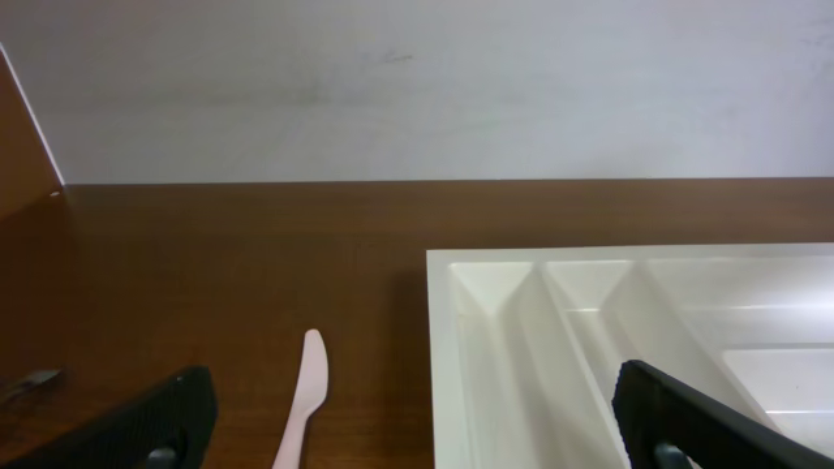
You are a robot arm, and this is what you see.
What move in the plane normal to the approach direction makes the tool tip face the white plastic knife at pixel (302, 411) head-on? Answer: Left 7.6 cm, then down 15.6 cm.
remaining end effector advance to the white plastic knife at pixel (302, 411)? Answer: 12.9 cm.
